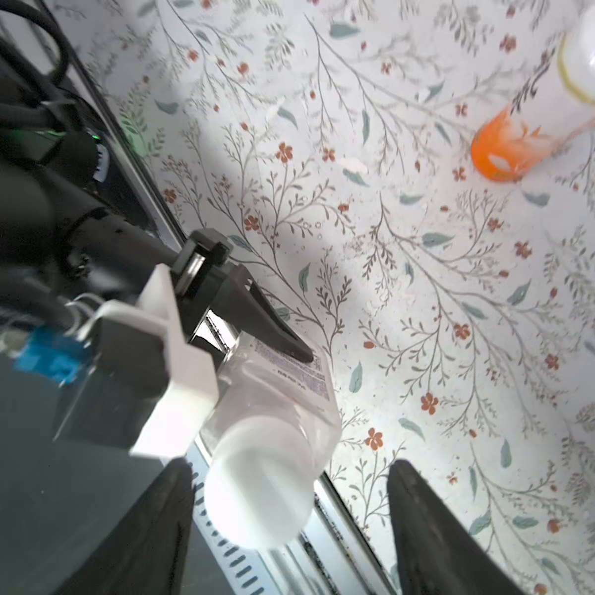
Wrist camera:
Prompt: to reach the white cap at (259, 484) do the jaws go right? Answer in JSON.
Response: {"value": false}

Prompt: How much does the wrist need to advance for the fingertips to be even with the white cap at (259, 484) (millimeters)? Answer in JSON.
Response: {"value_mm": 12}

